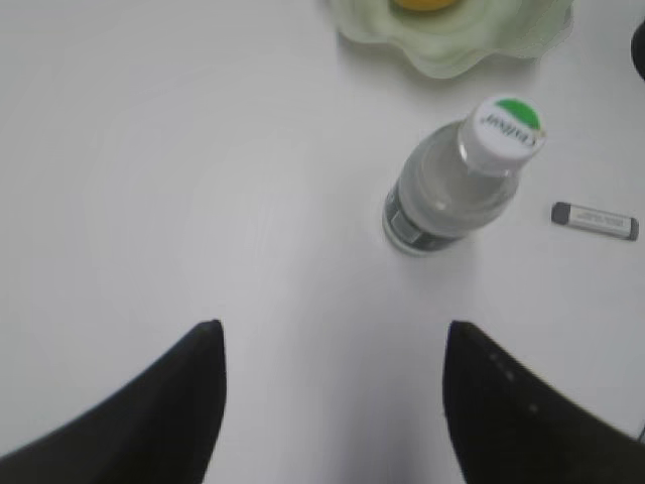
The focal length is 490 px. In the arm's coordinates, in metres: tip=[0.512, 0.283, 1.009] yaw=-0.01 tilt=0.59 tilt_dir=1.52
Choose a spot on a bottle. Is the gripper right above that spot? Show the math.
Bottle: pixel (458, 182)
Where the gripper would land: (317, 348)
Error right in the image ≈ 0.063 m
Error up in the image ≈ 0.082 m
Image right, in the arm's axes = (cos(yaw), sin(yaw)) = (cos(-0.01), sin(-0.01)) = (1.000, -0.010)
Image up, in the arm's axes = (-sin(yaw), cos(yaw)) = (0.010, 1.000)
Move = error right * image right + error up * image up = 0.063 * (1.000, -0.010) + 0.082 * (0.010, 1.000) = (0.064, 0.081) m
New position = tip + move = (0.512, 0.283) + (0.064, 0.081) = (0.576, 0.364) m
Length of the move = sqrt(0.064^2 + 0.081^2) = 0.103 m
Lined up (within 0.02 m)? 0.103 >= 0.02, so no
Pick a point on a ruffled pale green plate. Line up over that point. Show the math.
Ruffled pale green plate: pixel (444, 42)
Where the gripper would land: (317, 348)
Error right in the image ≈ 0.096 m
Error up in the image ≈ 0.232 m
Image right, in the arm's axes = (cos(yaw), sin(yaw)) = (cos(-0.01), sin(-0.01)) = (1.000, -0.010)
Image up, in the arm's axes = (-sin(yaw), cos(yaw)) = (0.010, 1.000)
Move = error right * image right + error up * image up = 0.096 * (1.000, -0.010) + 0.232 * (0.010, 1.000) = (0.098, 0.231) m
New position = tip + move = (0.512, 0.283) + (0.098, 0.231) = (0.610, 0.514) m
Length of the move = sqrt(0.098^2 + 0.231^2) = 0.251 m
Lined up before the move (within 0.02 m)? 0.251 >= 0.02, so no
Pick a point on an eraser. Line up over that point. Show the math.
Eraser: pixel (565, 214)
Where the gripper would land: (317, 348)
Error right in the image ≈ 0.178 m
Error up in the image ≈ 0.097 m
Image right, in the arm's axes = (cos(yaw), sin(yaw)) = (cos(-0.01), sin(-0.01)) = (1.000, -0.010)
Image up, in the arm's axes = (-sin(yaw), cos(yaw)) = (0.010, 1.000)
Move = error right * image right + error up * image up = 0.178 * (1.000, -0.010) + 0.097 * (0.010, 1.000) = (0.179, 0.095) m
New position = tip + move = (0.512, 0.283) + (0.179, 0.095) = (0.691, 0.378) m
Length of the move = sqrt(0.179^2 + 0.095^2) = 0.203 m
Lined up before the move (within 0.02 m)? 0.203 >= 0.02, so no
